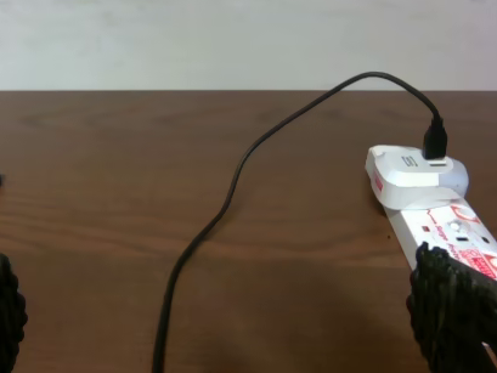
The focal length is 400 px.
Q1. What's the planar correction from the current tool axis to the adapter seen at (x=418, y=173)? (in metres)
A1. Shift 0.166 metres to the right and 0.073 metres down.

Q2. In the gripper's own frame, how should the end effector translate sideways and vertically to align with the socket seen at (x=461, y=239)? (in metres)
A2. The sideways and vertical offset from the gripper's axis to the socket seen at (x=461, y=239) is 0.186 metres to the right and 0.107 metres down.

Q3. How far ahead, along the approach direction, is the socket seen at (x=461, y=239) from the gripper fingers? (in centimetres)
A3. About 16.5 centimetres along the axis.

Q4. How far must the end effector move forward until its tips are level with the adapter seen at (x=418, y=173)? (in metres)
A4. 0.206 metres or so.

